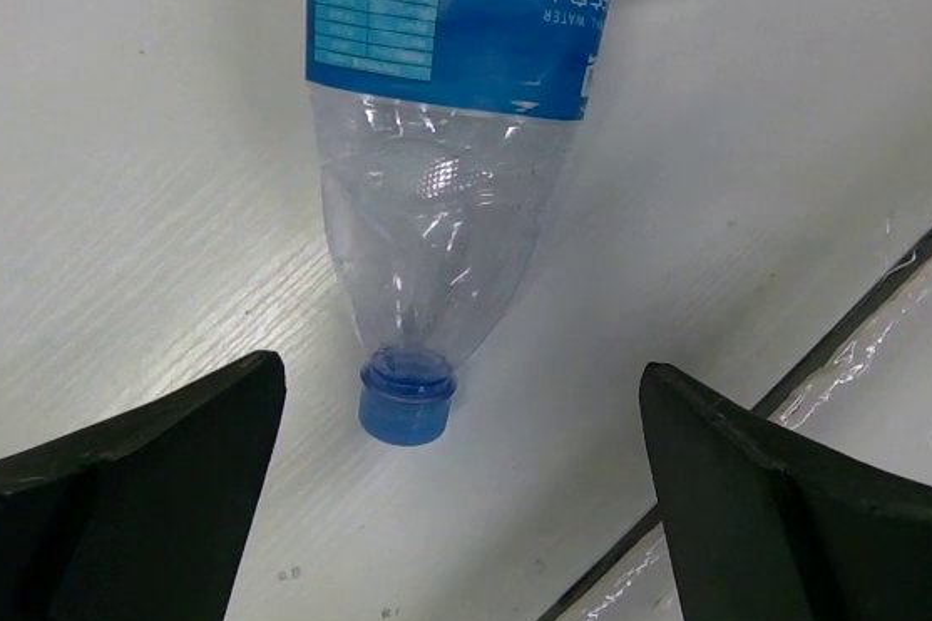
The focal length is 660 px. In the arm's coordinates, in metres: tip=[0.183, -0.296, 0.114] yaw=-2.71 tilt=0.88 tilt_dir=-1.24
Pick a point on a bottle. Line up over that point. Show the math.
Bottle: at (457, 14)
Spot straight below the gripper: (440, 346)
Gap right in the picture ≈ 0.001 m
Gap up in the picture ≈ 0.089 m
Picture right, in the arm's axes = (cos(yaw), sin(yaw)) = (cos(-2.71), sin(-2.71)) = (-0.908, -0.418)
Picture up, in the arm's axes = (-sin(yaw), cos(yaw)) = (0.418, -0.908)
Move = gap right · picture right + gap up · picture up = 0.001 · (-0.908, -0.418) + 0.089 · (0.418, -0.908) = (0.036, -0.081) m
Goal = tip + move = (0.183, -0.296) + (0.036, -0.081) = (0.219, -0.377) m
Length of the move = √(0.036² + (-0.081)²) = 0.089 m
Lined up before the move (within 0.02 m)? 0.089 ≥ 0.02, so no
